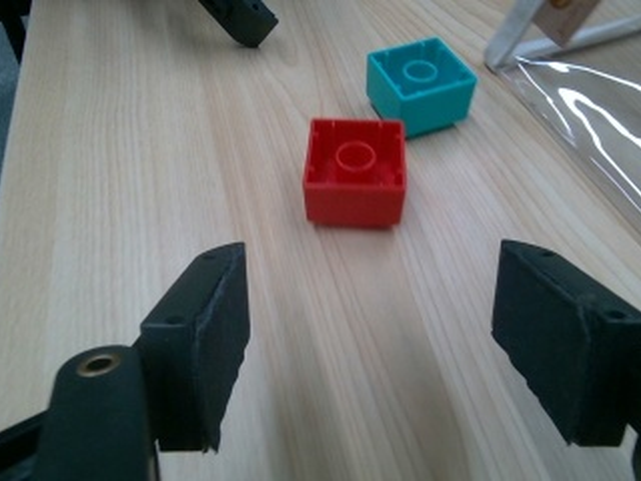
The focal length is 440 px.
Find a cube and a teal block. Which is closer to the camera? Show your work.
Cube: pixel (355, 169), depth ≈ 13.7 cm
Teal block: pixel (419, 81), depth ≈ 16.3 cm
Compare the depths: 13.7 < 16.3
Answer: cube
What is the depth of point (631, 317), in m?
0.067
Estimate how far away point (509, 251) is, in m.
0.091
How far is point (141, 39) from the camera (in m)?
0.221
